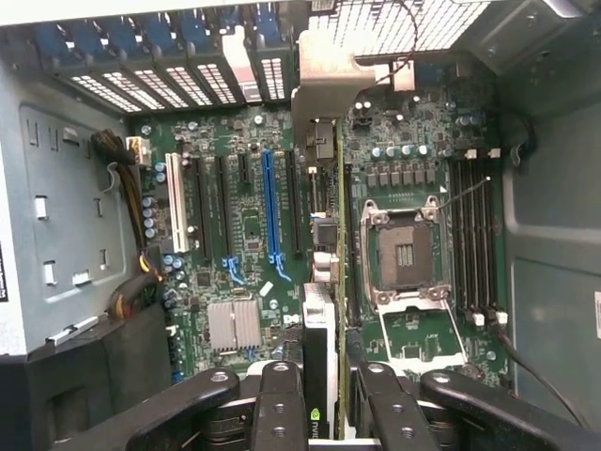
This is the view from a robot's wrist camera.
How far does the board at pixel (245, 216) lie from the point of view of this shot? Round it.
around 33 cm

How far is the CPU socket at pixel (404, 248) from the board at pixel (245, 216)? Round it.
around 14 cm

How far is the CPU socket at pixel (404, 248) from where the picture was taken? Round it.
around 33 cm

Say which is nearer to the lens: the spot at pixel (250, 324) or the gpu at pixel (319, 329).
the gpu at pixel (319, 329)

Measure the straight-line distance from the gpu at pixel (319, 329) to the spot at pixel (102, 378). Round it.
around 16 cm

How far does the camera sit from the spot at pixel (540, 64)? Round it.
around 25 cm

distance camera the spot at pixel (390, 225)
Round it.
around 33 cm

